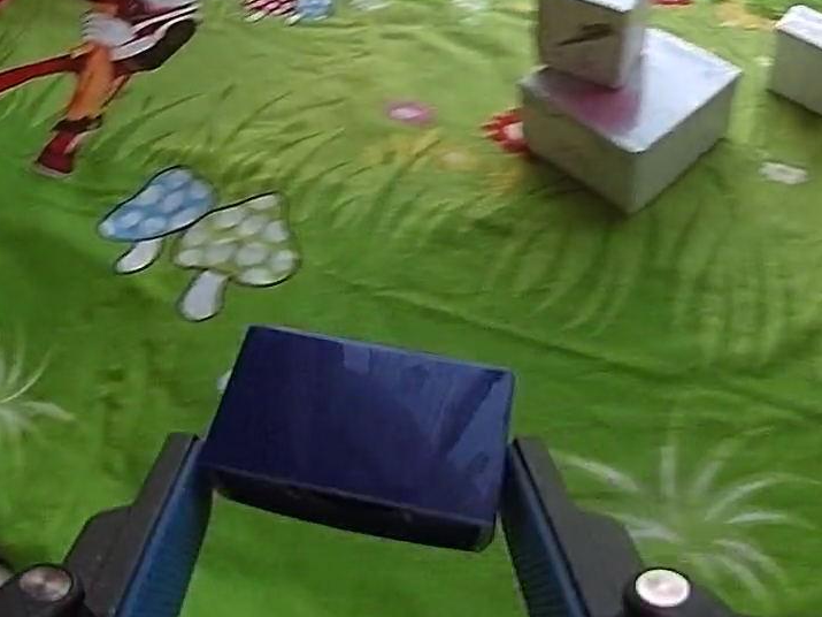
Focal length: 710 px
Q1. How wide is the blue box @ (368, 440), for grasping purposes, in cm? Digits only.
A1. 3.0

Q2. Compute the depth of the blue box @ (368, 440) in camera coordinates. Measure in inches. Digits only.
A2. 4.1

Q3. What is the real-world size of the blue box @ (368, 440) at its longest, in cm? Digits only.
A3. 4.5

